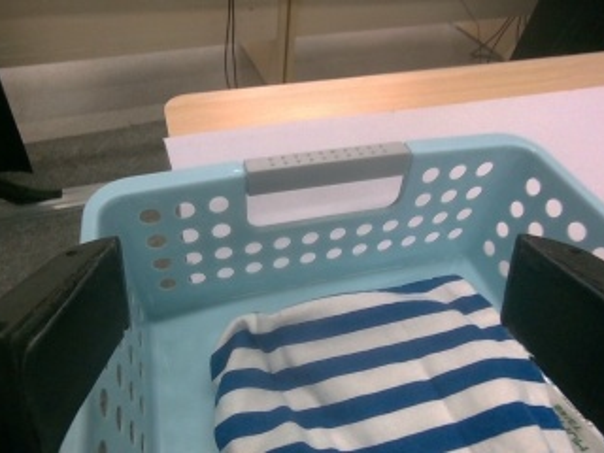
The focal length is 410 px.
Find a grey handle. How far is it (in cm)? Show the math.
Location: (327, 167)
Edge pixels: (248, 178), (410, 156)
Size in pixels = sqrt((410 - 248)^2 + (178 - 156)^2) = 163 px
Physical size ≈ 7.8 cm
Distance = focal length * physical size / size in pixels = 410 * 7.8 / 163 = 19.6 cm
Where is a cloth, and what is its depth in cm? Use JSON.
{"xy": [391, 370], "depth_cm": 17.6}
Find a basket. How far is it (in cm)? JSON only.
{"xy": [219, 268], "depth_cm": 21.2}
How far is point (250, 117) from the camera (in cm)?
38.7
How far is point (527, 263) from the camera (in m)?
0.08
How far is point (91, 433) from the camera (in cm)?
11.4
